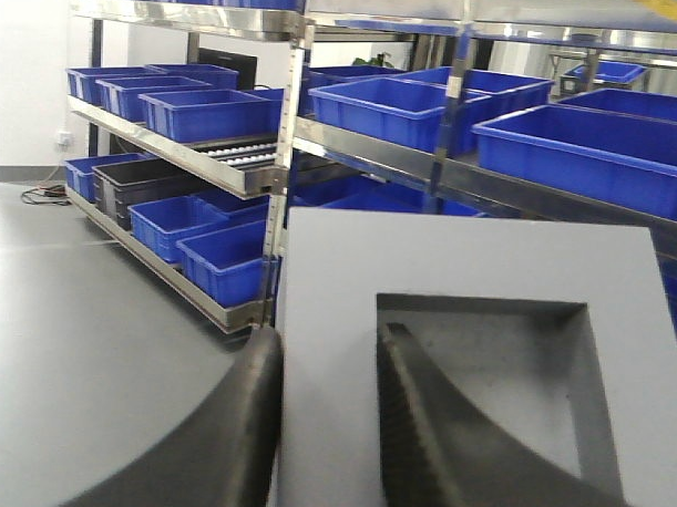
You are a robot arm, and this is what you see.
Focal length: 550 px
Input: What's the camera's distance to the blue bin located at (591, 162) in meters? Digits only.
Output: 1.14
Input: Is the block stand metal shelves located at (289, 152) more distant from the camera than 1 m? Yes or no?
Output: Yes.
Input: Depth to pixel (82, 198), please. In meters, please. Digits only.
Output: 3.14
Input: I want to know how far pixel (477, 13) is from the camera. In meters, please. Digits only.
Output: 1.33
